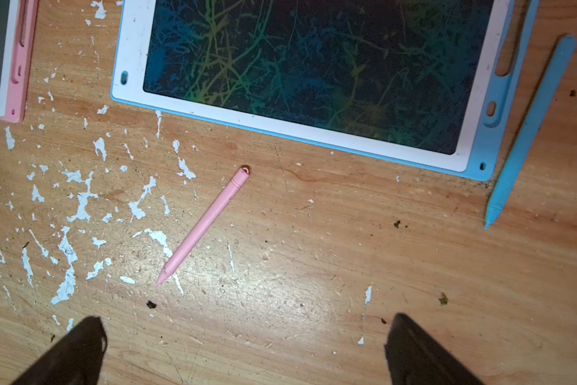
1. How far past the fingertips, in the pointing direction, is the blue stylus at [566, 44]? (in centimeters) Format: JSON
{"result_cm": 13.4}
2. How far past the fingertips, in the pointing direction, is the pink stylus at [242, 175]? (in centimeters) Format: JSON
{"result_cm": 13.7}
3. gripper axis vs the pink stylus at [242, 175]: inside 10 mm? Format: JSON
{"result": false}
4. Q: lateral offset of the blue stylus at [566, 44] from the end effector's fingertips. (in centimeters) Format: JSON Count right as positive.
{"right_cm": 19.5}
